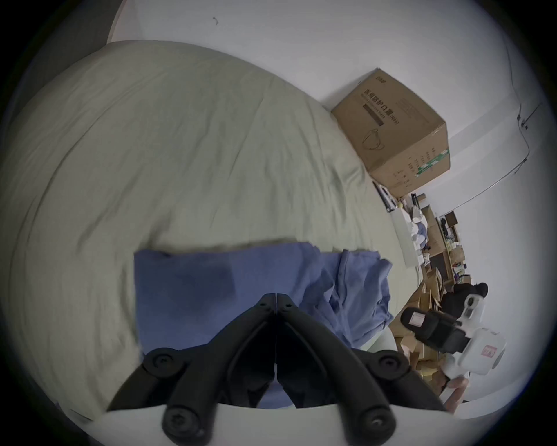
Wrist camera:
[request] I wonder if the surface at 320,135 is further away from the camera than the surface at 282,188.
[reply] yes
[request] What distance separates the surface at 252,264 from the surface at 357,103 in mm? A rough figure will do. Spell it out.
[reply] one thousand one hundred fourteen millimetres
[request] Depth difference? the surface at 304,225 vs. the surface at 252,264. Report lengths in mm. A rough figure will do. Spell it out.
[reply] eighty-eight millimetres
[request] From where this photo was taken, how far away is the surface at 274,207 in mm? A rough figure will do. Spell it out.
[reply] two hundred forty-three millimetres
